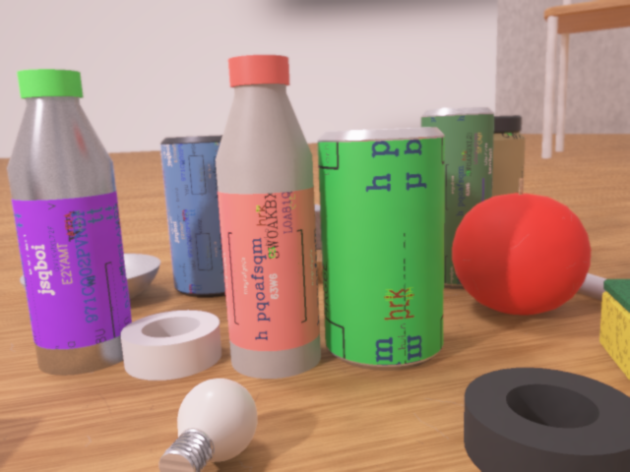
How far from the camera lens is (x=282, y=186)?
25.1 centimetres

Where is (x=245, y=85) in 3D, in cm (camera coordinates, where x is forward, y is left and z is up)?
(25.2, 3.3, 7.2)

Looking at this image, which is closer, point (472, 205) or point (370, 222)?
point (370, 222)

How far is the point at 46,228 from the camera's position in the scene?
266 mm

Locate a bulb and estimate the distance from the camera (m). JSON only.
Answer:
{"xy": [211, 426], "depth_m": 0.187}

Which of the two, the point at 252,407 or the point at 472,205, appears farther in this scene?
the point at 472,205

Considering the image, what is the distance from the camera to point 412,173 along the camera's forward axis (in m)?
0.250

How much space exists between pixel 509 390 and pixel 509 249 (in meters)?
0.119

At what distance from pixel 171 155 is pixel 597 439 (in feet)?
1.033

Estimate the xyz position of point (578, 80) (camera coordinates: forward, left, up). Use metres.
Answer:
(4.119, -2.056, 1.218)

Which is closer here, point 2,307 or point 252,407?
point 252,407

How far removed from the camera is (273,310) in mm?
261

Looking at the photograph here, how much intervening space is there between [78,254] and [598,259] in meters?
0.423

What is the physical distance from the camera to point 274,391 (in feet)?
0.837

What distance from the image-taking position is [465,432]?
7.99 inches

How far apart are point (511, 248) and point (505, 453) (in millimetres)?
153

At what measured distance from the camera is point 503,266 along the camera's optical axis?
31.0 cm

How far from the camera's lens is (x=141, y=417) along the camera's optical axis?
237 mm
